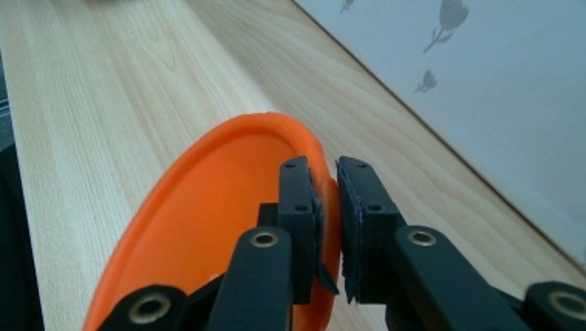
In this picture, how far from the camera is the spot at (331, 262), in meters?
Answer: I'd say 0.088 meters.
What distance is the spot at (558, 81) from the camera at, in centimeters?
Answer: 14.6 centimeters.
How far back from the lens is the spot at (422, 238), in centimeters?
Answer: About 7.2 centimeters.
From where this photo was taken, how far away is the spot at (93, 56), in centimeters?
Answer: Its depth is about 29.5 centimeters.
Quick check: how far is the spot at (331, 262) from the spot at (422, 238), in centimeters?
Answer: Straight line: 2.5 centimeters.
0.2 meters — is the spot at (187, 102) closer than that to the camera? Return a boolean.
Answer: False
